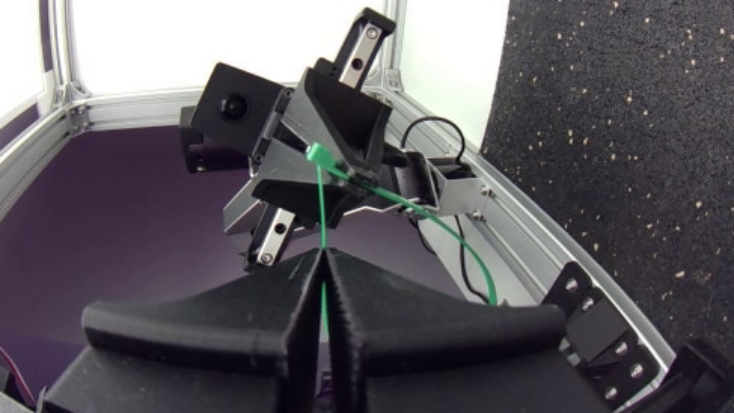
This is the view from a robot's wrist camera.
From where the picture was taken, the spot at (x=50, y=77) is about 45 cm away.
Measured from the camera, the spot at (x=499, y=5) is 39 cm away.
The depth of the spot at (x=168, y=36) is 56 cm.
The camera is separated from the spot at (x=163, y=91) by 61 cm.
